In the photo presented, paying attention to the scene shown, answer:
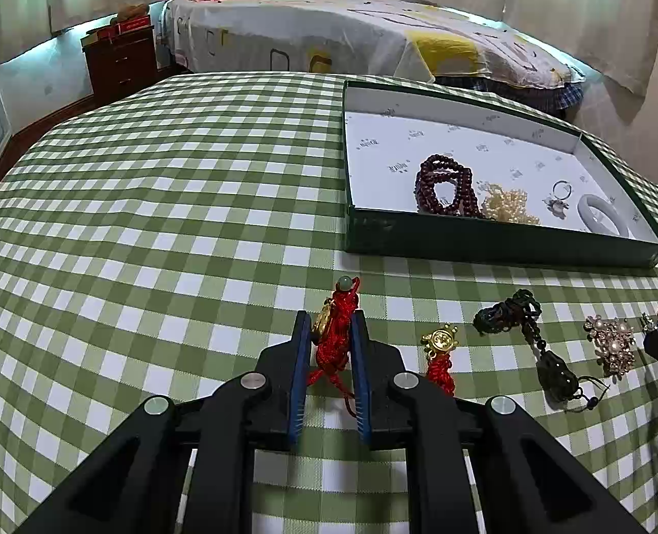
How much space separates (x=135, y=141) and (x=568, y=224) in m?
0.422

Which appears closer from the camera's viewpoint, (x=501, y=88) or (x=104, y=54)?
(x=501, y=88)

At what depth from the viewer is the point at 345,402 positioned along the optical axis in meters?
0.129

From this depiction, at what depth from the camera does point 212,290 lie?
16.0 cm

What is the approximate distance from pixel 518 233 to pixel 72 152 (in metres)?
0.424

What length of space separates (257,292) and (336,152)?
148 millimetres

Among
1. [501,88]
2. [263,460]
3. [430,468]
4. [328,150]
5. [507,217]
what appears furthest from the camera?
[501,88]

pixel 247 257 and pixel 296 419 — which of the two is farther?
pixel 247 257

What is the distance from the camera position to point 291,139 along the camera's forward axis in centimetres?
26.2

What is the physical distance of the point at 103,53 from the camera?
3.729ft

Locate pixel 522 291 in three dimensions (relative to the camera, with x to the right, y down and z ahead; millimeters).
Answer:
(119, 17, 167)

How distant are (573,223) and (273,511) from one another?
301 mm

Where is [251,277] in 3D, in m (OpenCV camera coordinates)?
(-0.042, 0.006, 0.167)

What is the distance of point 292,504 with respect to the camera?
0.099 m

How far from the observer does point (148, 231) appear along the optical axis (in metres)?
0.184

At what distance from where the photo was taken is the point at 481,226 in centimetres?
15.8

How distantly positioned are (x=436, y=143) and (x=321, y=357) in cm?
24.6

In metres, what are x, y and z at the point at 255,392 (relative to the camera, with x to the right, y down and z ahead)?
(-0.018, 0.031, 0.070)

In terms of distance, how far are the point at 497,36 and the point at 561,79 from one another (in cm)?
34.2

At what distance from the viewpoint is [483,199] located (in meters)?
0.224

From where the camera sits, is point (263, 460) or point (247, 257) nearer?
point (263, 460)

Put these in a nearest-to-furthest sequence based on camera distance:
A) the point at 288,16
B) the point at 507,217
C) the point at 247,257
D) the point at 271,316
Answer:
the point at 271,316
the point at 247,257
the point at 507,217
the point at 288,16

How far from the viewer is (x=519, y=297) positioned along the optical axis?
16.1 cm
